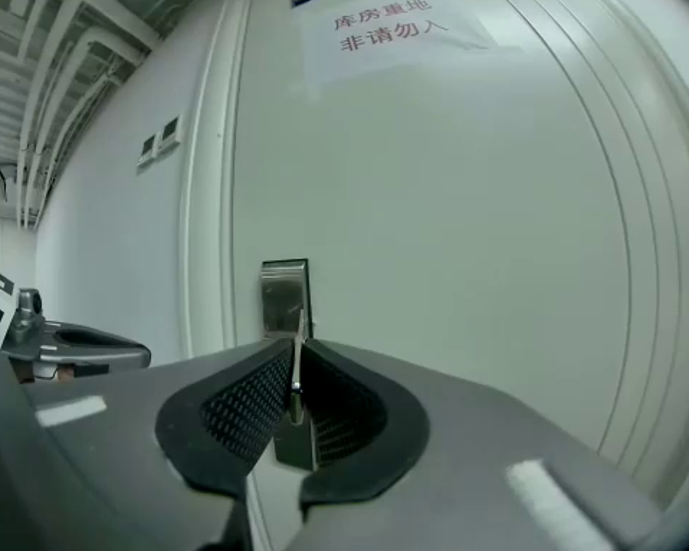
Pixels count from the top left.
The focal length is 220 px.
The range from the camera to the lock plate at [286, 281] is 272 millimetres.
The surface at [407, 180] has a depth from the camera of 238 millimetres.
Depth comparison of the surface at [374, 53] and the surface at [194, 183]: the farther is the surface at [194, 183].
The range from the camera to the surface at [229, 334] is 311 millimetres.
In this image, the depth of the surface at [312, 71] is roughly 253 millimetres.
When the surface at [324, 433] and the surface at [281, 210] are compared by distance to the camera, the closer is the surface at [324, 433].
